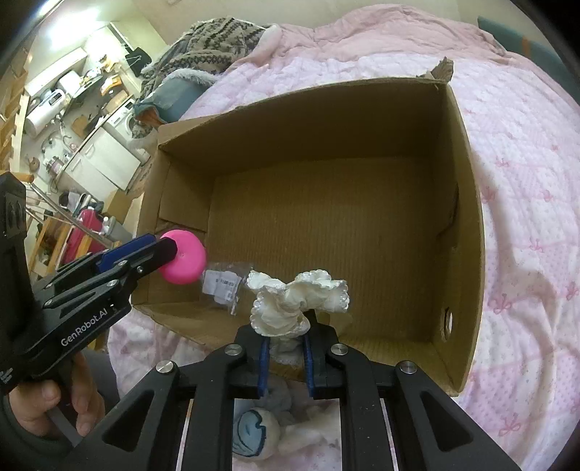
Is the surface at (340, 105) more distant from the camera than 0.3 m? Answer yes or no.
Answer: no
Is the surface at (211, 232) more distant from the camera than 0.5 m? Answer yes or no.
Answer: no
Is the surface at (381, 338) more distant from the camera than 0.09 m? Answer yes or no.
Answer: yes
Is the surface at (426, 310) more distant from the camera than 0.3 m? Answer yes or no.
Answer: no
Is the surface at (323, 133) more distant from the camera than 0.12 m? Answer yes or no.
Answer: yes
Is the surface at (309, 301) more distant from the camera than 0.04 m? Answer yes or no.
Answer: yes
